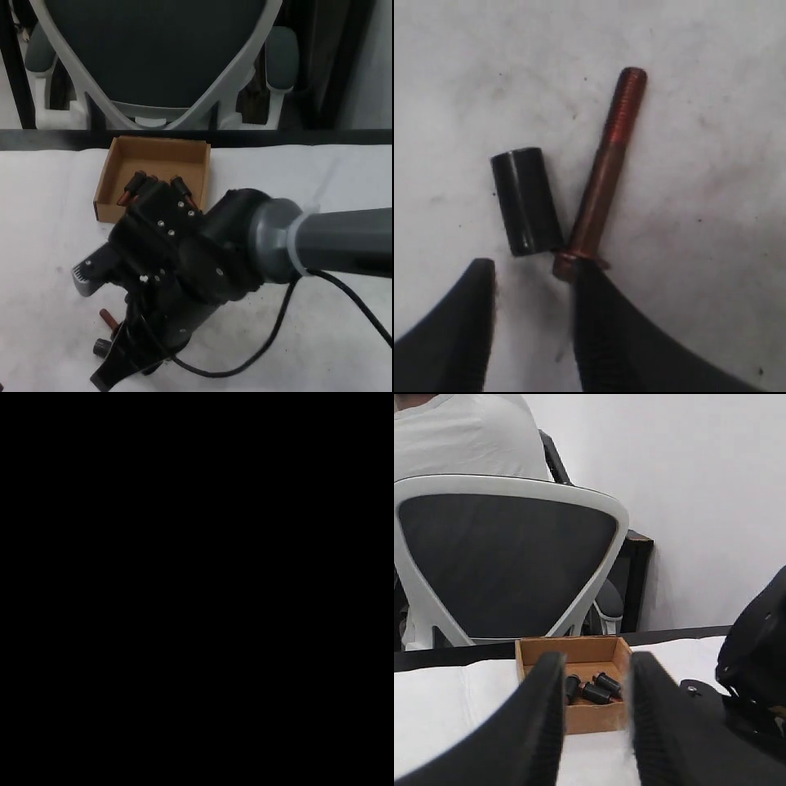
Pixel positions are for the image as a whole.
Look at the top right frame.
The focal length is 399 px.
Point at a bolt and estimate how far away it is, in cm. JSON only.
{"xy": [603, 176], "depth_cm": 12.8}
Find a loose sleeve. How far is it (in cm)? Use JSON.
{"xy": [528, 200], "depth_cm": 12.6}
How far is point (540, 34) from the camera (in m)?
0.142
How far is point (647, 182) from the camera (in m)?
0.134
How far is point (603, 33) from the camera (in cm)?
13.8
